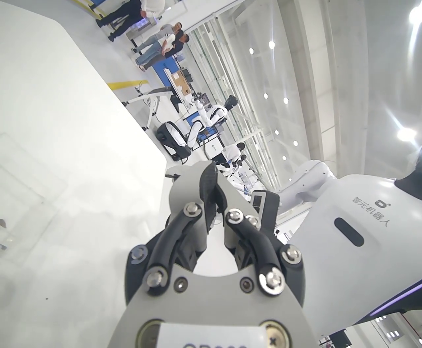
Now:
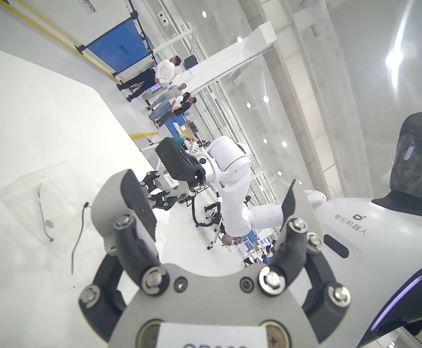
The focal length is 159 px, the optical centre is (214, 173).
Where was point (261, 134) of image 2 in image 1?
[263, 88]
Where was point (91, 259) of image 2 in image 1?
[66, 260]
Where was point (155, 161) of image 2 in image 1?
[146, 116]
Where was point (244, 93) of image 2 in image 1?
[247, 35]
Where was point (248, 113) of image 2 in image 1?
[249, 60]
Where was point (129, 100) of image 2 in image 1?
[111, 39]
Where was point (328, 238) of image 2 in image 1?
[341, 222]
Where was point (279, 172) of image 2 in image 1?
[276, 131]
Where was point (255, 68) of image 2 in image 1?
[262, 4]
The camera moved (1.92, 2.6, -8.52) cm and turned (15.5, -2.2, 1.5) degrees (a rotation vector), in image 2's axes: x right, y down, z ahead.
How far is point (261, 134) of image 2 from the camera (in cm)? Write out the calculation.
Same point in image 1: (263, 88)
Lens distortion: small
Corrected for the turn = (263, 88) rotated by (-15.5, 2.2, -1.5) degrees = (263, 136)
Disparity in x = 263 − 261 = 2 px, too small to triangulate
Depth by eye ≈ 560.6 cm
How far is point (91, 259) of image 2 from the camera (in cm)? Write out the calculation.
Same point in image 1: (66, 260)
Lens distortion: too large to triangulate
Depth by eye ≈ 24.6 cm
